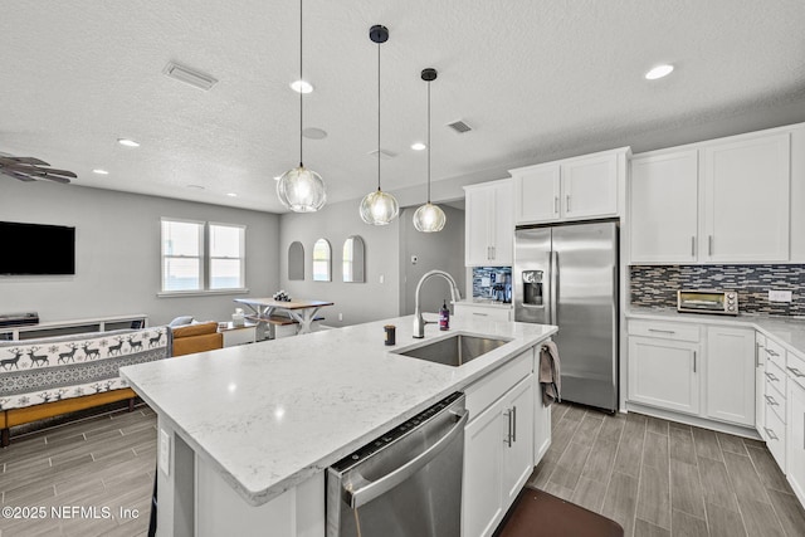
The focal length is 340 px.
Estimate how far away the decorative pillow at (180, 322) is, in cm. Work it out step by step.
Endpoints: (167, 324), (193, 318)
Physical span ≈ 34.6 cm
Span in the image = √((193 - 167)² + (324 - 318)²) = 27 px
Depth = focal length · physical span / span in the image = 340 · 34.6 / 27 = 435.7 cm
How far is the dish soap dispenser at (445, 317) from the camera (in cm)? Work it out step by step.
Endpoints: (445, 299), (443, 330)
Physical span ≈ 21.5 cm
Span in the image = √((445 - 443)² + (330 - 299)²) = 31 px
Depth = focal length · physical span / span in the image = 340 · 21.5 / 31 = 235.8 cm
